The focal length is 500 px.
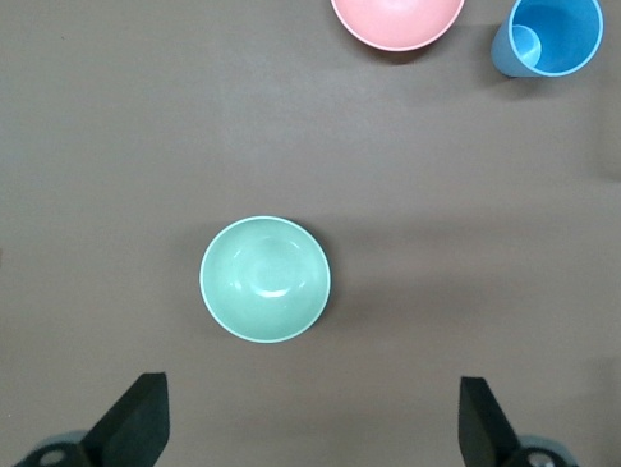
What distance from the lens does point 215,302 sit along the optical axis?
542 mm

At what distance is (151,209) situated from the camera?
57.3cm

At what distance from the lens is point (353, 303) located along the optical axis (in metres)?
0.573

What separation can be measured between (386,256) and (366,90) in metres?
0.187

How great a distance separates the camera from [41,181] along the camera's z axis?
22.70 inches

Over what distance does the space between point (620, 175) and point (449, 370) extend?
0.966ft

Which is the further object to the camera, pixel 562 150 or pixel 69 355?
pixel 69 355

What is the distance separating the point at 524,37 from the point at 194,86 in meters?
0.362

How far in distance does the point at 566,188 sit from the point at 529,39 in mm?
169

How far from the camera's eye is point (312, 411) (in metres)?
0.598

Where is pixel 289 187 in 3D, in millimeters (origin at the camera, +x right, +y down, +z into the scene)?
(-23, -52, 557)

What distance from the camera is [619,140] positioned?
1.689 feet

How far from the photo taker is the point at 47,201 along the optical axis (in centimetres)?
58.0

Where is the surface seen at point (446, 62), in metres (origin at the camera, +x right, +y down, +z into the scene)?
(0.148, -0.186, 0.518)

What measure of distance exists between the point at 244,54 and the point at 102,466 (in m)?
0.484

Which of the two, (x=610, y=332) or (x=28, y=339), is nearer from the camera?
(x=610, y=332)

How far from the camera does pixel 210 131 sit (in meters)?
0.552

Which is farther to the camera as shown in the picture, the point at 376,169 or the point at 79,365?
the point at 79,365

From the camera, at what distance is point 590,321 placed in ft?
1.809

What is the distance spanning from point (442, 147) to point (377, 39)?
5.37 inches

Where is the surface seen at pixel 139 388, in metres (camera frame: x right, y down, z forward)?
(-0.047, 0.043, 0.143)
